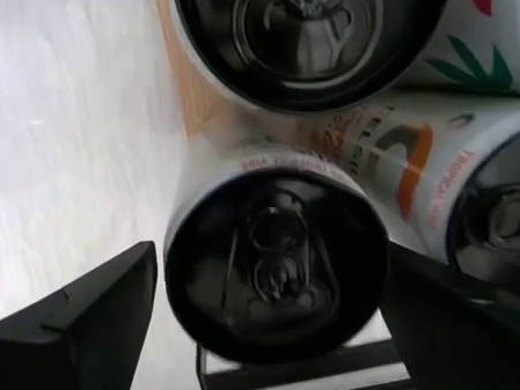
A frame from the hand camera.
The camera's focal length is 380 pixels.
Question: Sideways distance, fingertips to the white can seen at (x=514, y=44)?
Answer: Estimate: 2.2 inches right.

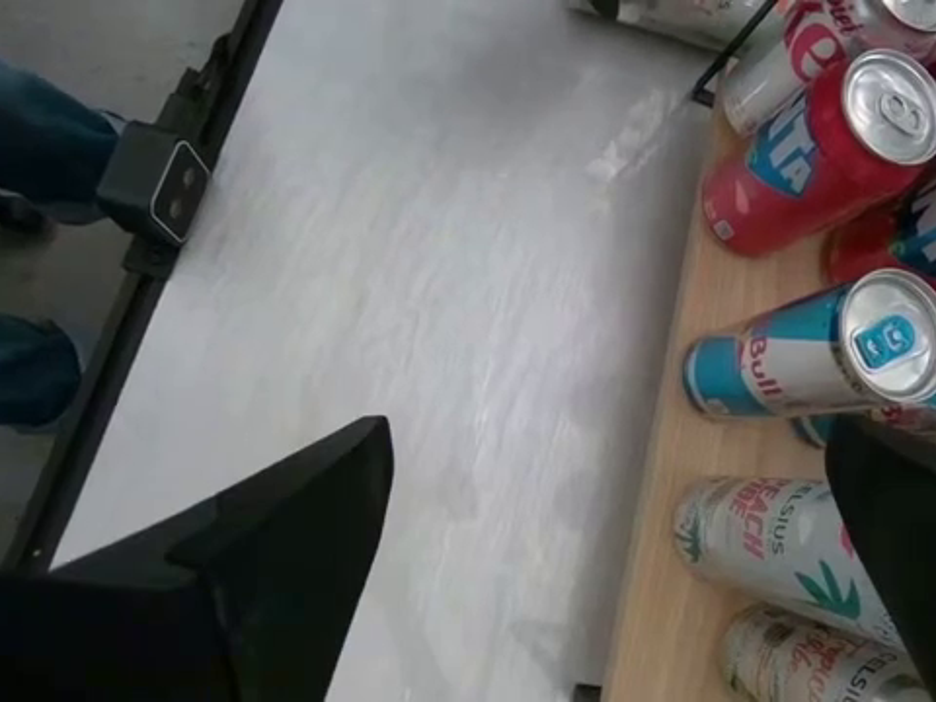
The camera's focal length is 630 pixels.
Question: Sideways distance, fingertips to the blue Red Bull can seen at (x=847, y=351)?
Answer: Estimate: 3.9 inches right.

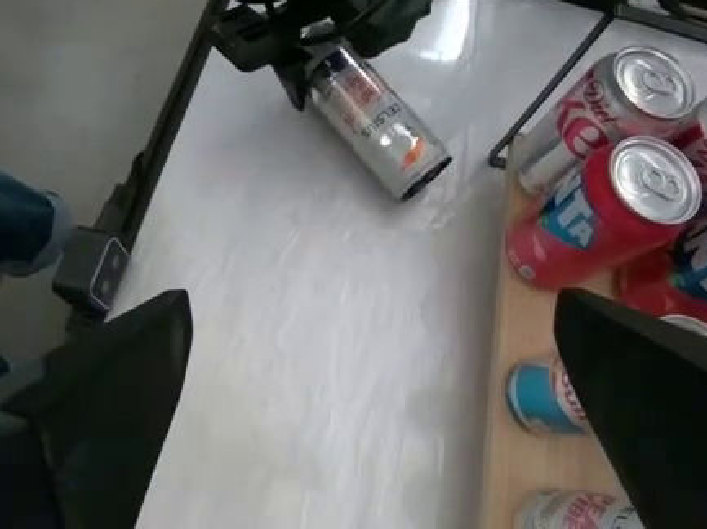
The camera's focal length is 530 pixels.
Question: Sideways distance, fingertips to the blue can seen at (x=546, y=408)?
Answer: Estimate: 4.7 inches right.

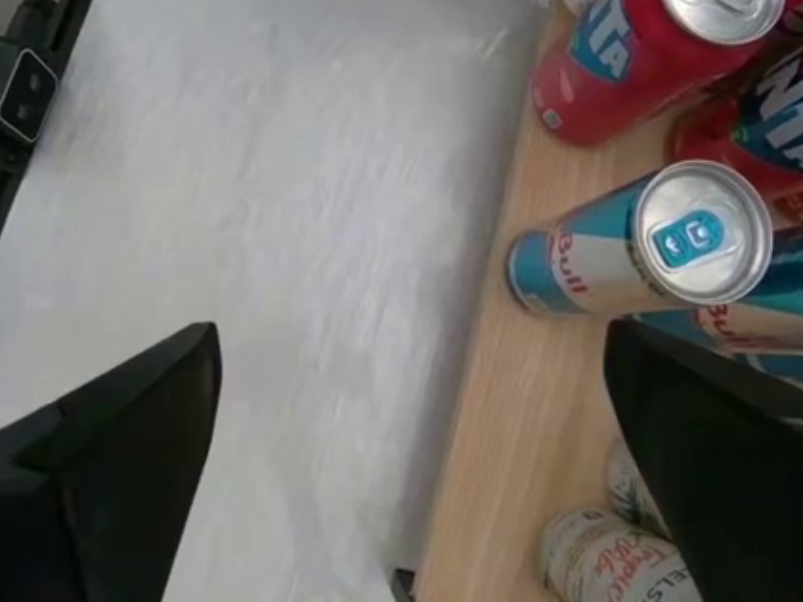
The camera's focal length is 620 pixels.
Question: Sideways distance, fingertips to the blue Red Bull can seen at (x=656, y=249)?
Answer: Estimate: 3.7 inches right.

